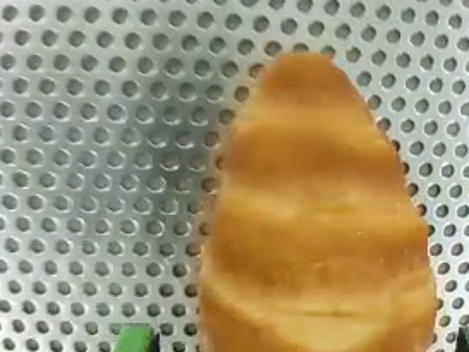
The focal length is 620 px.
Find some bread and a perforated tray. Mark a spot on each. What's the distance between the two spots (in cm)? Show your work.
Bread: at (316, 282), depth ≈ 15.0 cm
Perforated tray: at (23, 4), depth ≈ 16.1 cm
Difference in the image plane ≈ 11.2 cm
Depth difference = 16.1 − 15.0 = 1.1 cm
Distance = √(difference in the image plane² + depth difference²) = √(11.2² + 1.1²) = 11.3 cm
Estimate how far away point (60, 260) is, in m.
0.181
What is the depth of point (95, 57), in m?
0.171
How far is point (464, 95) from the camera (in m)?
0.195
